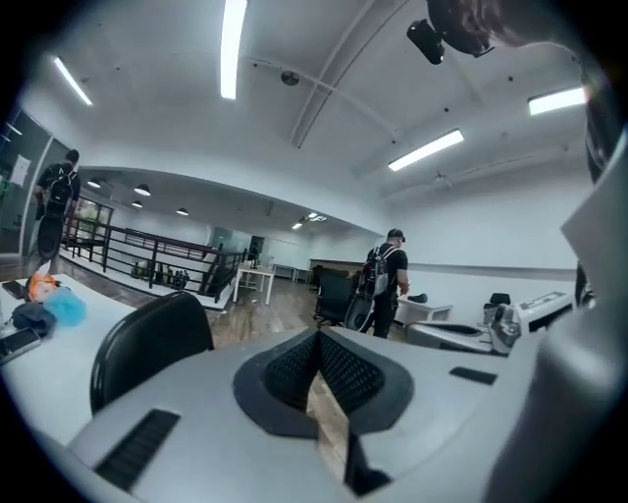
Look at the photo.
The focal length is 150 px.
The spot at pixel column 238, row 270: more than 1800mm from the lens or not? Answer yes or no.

Yes

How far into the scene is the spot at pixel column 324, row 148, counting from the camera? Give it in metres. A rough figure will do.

In this image, the depth of the spot at pixel column 324, row 148 is roughly 2.85m.

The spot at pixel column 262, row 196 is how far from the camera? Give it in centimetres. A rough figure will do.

Seen from the camera, the spot at pixel column 262, row 196 lies at a depth of 276cm.

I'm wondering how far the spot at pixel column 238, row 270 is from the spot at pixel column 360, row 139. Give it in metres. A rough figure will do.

Straight-line distance, the spot at pixel column 360, row 139 to the spot at pixel column 238, row 270: 3.63m.

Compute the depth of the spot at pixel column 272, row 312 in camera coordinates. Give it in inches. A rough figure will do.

The distance between the lens and the spot at pixel column 272, row 312 is 110in.

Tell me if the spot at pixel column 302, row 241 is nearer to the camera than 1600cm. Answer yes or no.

Yes

